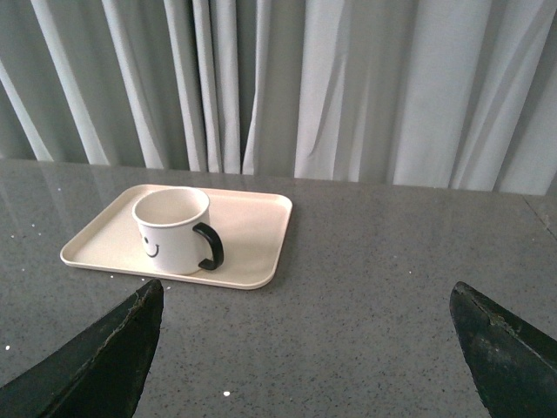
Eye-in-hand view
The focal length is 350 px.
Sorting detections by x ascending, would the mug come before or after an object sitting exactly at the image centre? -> before
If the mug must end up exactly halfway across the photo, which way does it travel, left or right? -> right
